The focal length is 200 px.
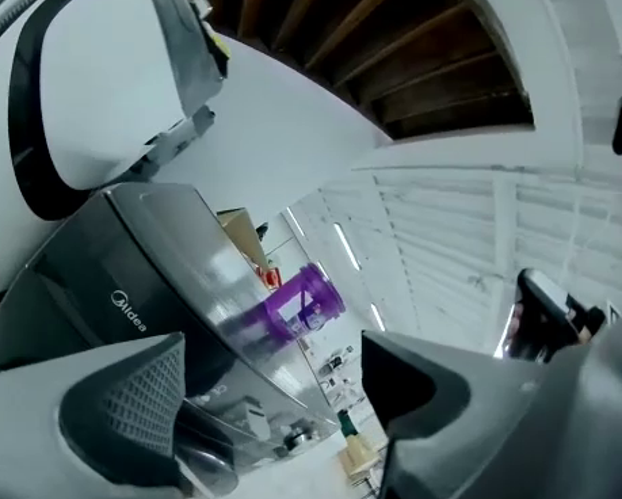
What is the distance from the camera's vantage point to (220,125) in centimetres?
121.0

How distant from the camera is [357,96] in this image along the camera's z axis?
1.460 meters

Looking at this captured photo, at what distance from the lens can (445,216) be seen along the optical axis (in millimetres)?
2041

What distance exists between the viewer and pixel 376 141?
1.807 metres

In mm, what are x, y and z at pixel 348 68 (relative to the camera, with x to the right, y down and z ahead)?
(301, -1241, 1123)

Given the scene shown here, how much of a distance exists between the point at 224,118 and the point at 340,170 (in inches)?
42.15

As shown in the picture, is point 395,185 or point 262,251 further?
point 395,185

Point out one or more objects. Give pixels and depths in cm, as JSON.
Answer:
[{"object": "white logo", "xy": [129, 311], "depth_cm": 13.9}]

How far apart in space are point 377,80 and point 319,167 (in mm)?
819

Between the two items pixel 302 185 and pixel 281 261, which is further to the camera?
pixel 281 261

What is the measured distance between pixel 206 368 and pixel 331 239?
16.487 feet

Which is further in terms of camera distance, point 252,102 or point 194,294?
point 252,102

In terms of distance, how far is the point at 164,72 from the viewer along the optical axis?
0.217 meters

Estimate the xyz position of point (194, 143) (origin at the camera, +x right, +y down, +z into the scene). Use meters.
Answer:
(-0.802, -0.745, 1.177)

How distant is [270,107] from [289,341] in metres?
1.550

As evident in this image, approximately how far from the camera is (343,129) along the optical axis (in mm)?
1623

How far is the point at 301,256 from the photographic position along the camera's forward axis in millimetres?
8142

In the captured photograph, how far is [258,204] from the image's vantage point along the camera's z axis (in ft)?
5.130
